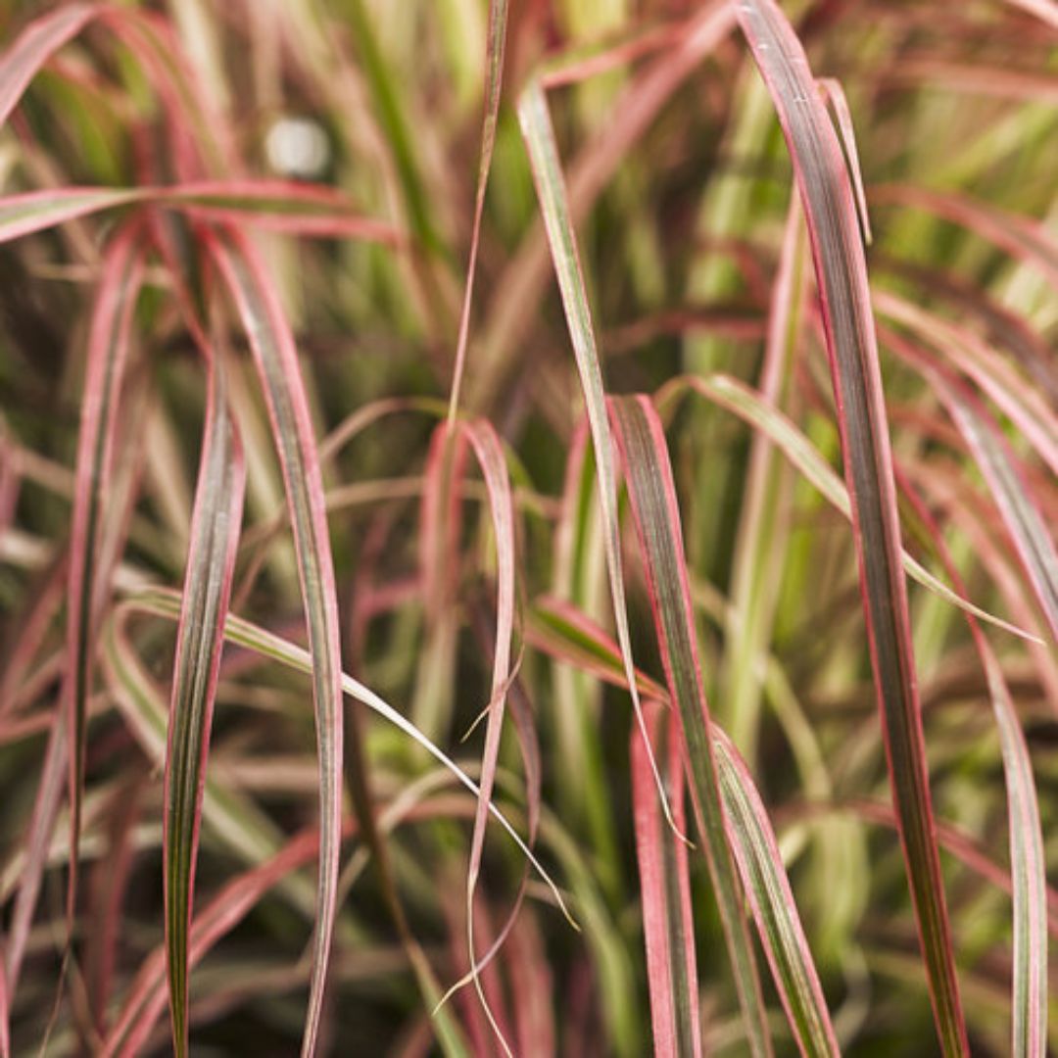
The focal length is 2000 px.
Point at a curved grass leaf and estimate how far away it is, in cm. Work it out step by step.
Pixel: (582, 355)
Endpoints: (534, 79), (666, 815)
Size in pixels = √((666 - 534)² + (815 - 79)²) = 748 px
Physical size ≈ 21.0 cm
Distance = focal length × physical size / size in pixels = 2000 × 21.0 / 748 = 56.1 cm
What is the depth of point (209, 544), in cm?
59.2
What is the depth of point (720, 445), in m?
0.82
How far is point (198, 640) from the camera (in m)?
0.58
